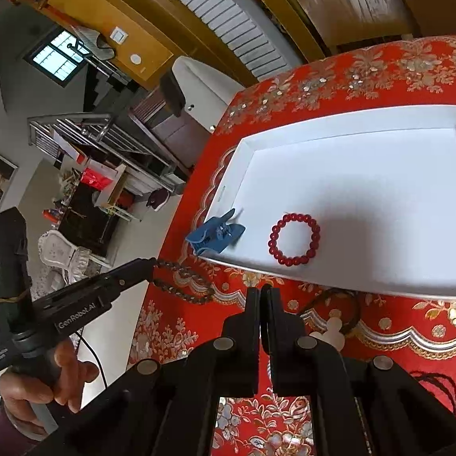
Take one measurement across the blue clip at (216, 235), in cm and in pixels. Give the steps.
True span ≈ 4.5 cm
Edge pixels: (207, 220), (225, 249)
Span in the image = √((225 − 207)² + (249 − 220)²) = 34 px
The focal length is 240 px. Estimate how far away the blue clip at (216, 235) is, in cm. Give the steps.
Distance = focal length × true span ÷ span in the image = 240 × 4.5 ÷ 34 = 31.8 cm
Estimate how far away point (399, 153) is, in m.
0.24
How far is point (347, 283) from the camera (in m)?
0.22
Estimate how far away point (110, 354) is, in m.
1.85
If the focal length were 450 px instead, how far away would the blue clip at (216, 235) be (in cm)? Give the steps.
Distance = focal length × true span ÷ span in the image = 450 × 4.5 ÷ 34 = 59.6 cm
